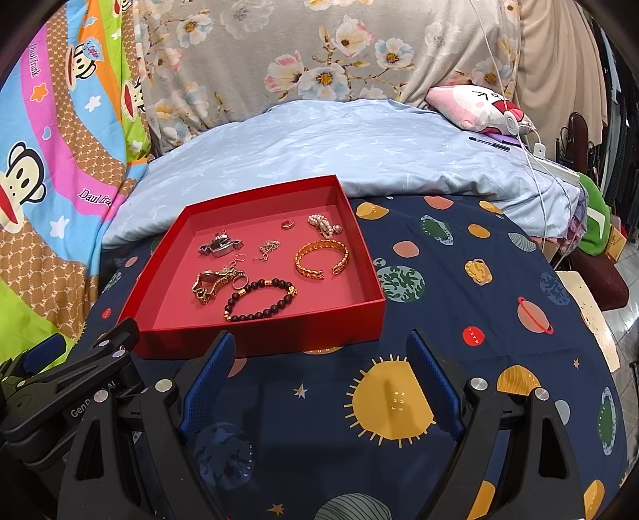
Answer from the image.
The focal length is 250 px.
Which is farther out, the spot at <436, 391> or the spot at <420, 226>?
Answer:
spot at <420, 226>
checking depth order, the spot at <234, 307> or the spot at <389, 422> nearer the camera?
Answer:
spot at <389, 422>
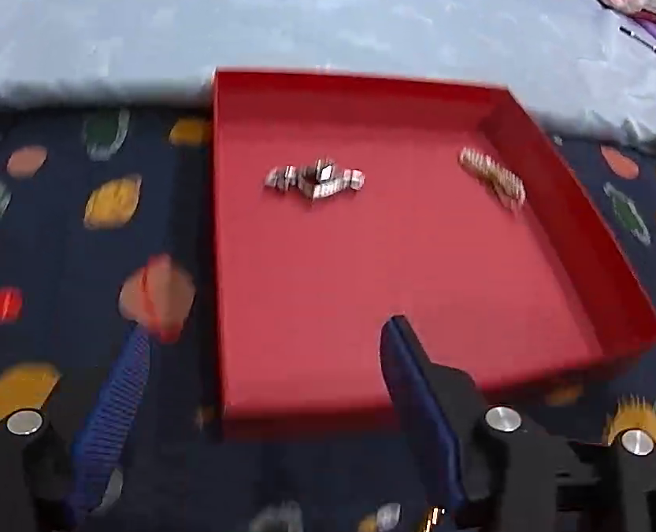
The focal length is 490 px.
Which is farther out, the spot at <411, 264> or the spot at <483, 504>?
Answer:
spot at <411, 264>
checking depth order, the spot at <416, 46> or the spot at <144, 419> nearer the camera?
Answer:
spot at <144, 419>
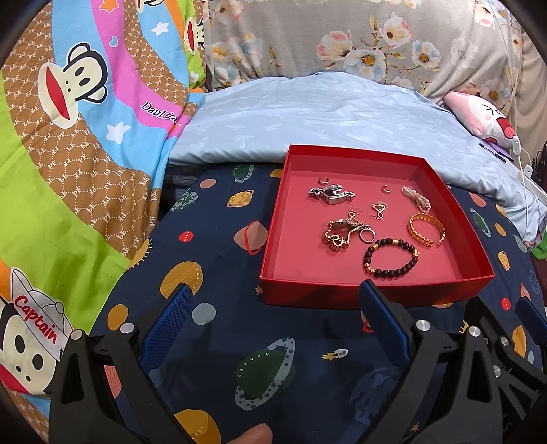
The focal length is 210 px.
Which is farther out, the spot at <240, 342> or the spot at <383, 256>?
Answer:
spot at <383, 256>
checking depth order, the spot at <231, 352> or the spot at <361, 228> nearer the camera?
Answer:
spot at <231, 352>
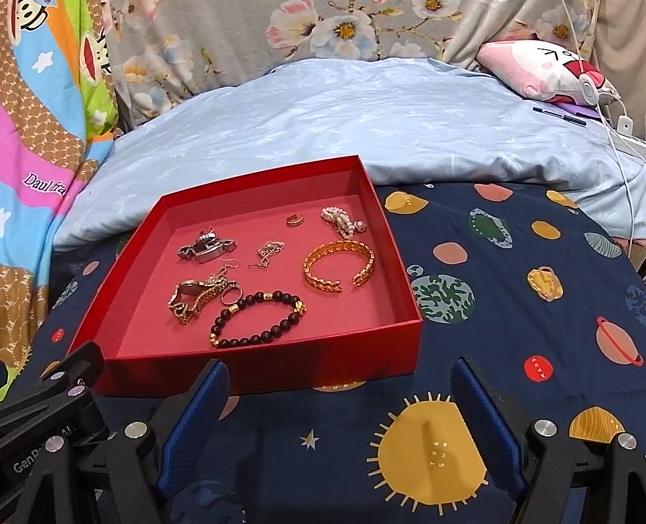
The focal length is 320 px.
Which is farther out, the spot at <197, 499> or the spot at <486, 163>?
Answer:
spot at <486, 163>
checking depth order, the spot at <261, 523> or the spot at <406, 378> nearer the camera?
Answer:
spot at <261, 523>
